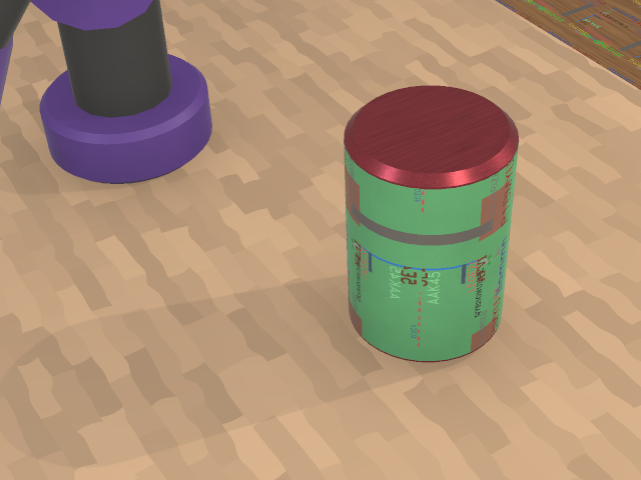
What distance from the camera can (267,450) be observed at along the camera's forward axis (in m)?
0.466

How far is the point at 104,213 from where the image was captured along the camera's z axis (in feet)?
1.961

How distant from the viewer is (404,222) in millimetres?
446

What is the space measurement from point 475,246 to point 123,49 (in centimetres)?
23.9

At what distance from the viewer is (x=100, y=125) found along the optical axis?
603 mm

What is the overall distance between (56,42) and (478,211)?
1.358ft

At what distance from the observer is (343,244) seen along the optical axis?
56.9 centimetres

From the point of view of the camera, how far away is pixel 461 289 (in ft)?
1.542

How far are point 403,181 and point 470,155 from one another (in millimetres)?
31

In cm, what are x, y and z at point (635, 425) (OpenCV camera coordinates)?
(13.7, 8.1, 47.0)

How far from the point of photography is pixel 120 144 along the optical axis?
595 mm

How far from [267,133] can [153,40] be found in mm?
96

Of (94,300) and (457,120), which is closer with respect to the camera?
(457,120)

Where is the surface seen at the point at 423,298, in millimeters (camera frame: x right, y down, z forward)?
(45, 26, 471)

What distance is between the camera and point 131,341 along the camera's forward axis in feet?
1.705

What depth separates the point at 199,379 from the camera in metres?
0.499

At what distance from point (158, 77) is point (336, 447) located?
25.3 cm

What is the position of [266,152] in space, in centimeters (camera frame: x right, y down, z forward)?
(-3.2, -5.2, 63.6)

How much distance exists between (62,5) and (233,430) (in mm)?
238
